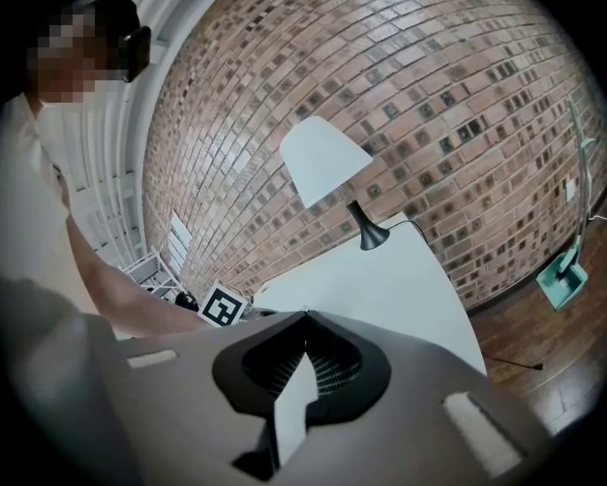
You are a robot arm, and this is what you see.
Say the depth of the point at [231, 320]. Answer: 0.203m
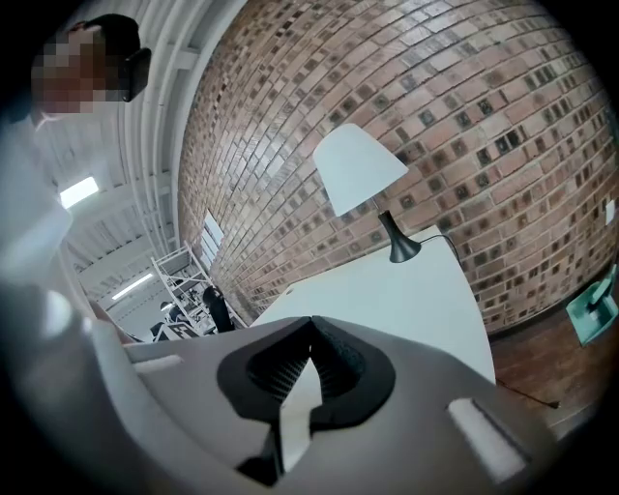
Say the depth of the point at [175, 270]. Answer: 2.185m
